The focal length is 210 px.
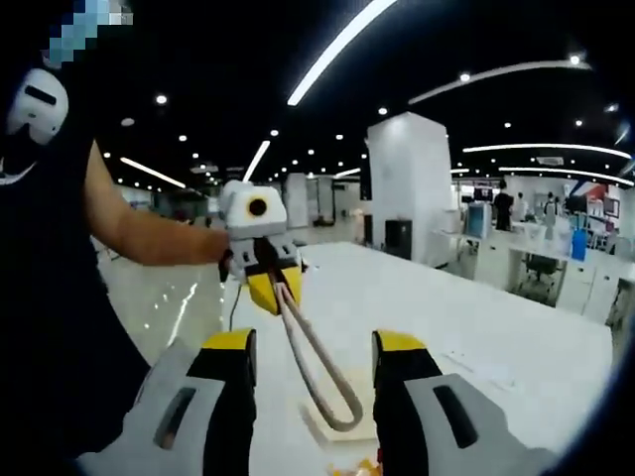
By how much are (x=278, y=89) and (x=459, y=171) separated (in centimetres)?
555.3

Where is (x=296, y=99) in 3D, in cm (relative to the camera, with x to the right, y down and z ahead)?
(-22.4, -180.4, 227.4)

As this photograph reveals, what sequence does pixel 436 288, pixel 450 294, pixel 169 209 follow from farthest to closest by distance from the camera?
pixel 169 209 > pixel 436 288 > pixel 450 294

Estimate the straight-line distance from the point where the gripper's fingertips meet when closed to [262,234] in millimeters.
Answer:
179

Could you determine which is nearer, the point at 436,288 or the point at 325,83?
the point at 436,288

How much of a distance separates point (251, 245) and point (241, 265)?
40mm

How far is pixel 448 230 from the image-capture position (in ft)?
7.762

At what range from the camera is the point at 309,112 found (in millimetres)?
3163

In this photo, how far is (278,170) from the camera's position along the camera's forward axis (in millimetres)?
5714

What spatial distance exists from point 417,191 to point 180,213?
6188 mm

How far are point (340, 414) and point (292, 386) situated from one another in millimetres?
148

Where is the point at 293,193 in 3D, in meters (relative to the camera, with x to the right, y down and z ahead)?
(-0.560, -1.257, 5.670)

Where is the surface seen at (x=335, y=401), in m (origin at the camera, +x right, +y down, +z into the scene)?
(0.050, 0.362, 0.368)

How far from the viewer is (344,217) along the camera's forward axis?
5.552 meters

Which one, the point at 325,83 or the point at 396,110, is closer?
the point at 325,83

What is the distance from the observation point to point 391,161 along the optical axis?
3106mm

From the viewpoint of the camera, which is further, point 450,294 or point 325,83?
point 325,83

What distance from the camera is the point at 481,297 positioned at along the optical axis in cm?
72.0

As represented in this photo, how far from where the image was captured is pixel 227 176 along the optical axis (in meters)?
5.638

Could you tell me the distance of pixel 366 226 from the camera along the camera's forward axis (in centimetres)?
400.9

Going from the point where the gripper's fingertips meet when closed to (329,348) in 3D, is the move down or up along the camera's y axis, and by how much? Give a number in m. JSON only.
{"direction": "down", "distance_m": 0.276}

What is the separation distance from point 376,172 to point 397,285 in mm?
2922

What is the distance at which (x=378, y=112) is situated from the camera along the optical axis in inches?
118.86

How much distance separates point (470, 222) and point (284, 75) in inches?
117.79

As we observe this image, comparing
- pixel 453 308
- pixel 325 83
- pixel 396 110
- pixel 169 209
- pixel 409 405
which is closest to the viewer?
pixel 409 405

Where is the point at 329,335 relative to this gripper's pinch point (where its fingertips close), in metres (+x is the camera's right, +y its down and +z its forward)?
(0.043, 0.264, 0.520)

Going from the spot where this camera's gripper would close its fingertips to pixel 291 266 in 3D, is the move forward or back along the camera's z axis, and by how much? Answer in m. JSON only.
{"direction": "forward", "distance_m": 0.099}
